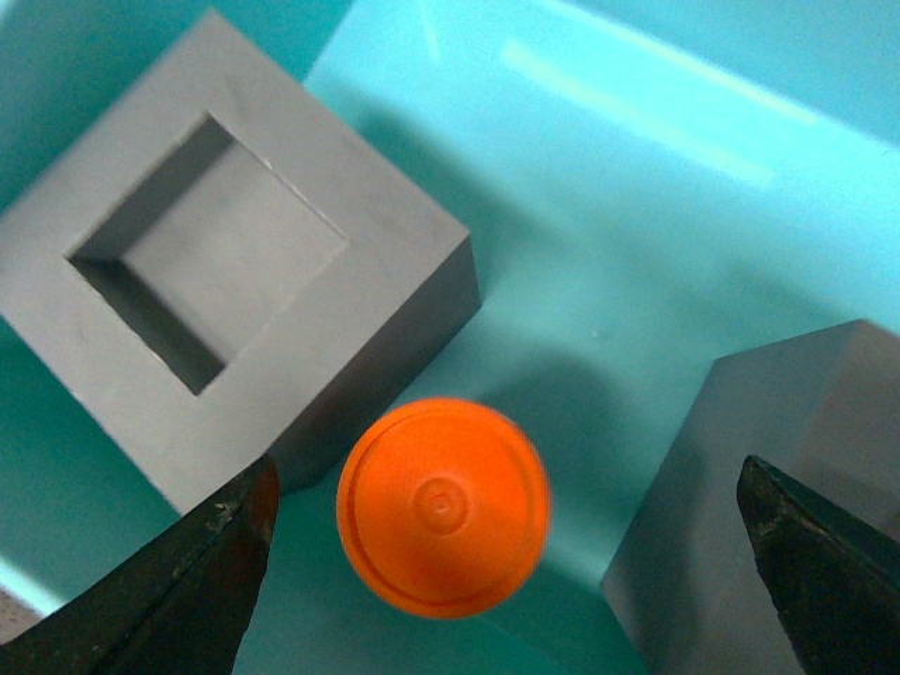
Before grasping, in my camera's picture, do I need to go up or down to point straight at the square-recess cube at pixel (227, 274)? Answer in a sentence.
The answer is up.
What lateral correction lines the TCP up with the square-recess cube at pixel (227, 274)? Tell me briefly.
6.5 cm left, roughly.
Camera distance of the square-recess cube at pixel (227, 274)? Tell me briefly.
14.2 cm, roughly.
